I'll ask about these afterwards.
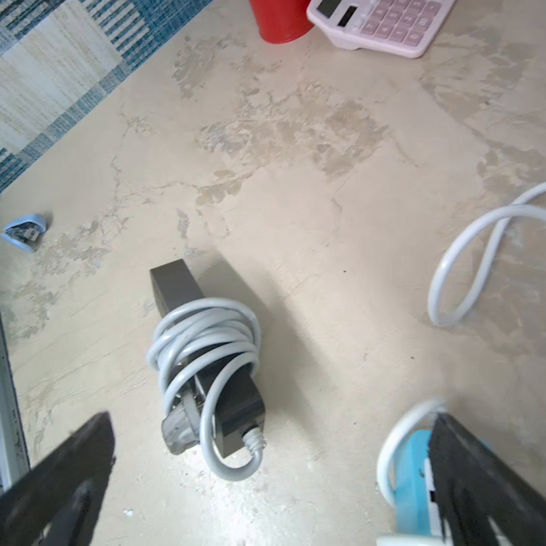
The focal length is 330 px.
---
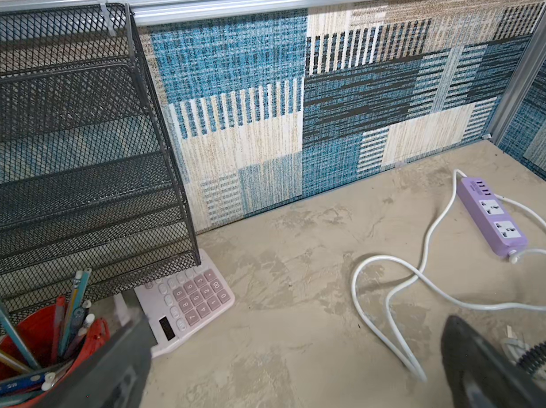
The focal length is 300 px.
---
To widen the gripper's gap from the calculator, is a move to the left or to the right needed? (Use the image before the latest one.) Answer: left
